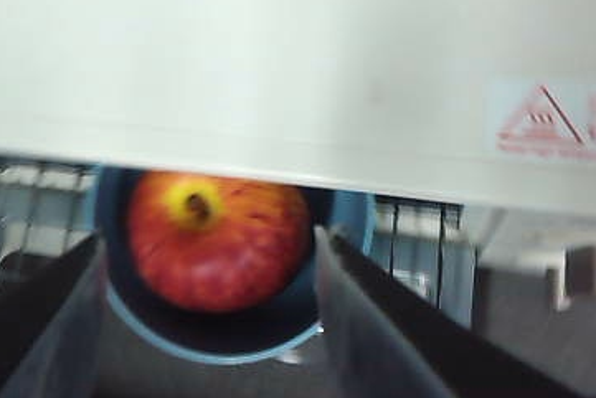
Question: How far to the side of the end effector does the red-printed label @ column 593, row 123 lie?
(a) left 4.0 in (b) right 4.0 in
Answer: (b)

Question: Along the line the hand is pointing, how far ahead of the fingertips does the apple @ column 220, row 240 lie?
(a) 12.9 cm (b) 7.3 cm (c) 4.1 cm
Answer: (a)

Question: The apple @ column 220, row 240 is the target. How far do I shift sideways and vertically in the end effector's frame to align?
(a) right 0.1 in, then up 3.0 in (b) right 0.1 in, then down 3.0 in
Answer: (b)

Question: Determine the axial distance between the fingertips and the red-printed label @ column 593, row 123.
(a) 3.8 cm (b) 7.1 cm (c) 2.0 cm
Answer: (b)

